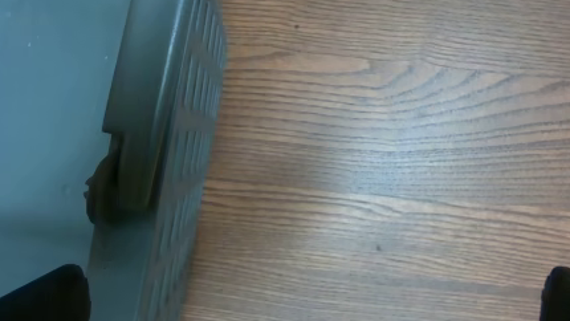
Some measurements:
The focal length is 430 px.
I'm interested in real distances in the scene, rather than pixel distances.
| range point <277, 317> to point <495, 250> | 20.9 cm |
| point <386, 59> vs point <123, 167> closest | point <123, 167> |
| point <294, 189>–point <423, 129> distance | 13.0 cm |
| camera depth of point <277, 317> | 39.9 cm |
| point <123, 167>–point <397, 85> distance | 29.2 cm |
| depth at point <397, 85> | 38.9 cm |
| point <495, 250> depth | 38.9 cm |
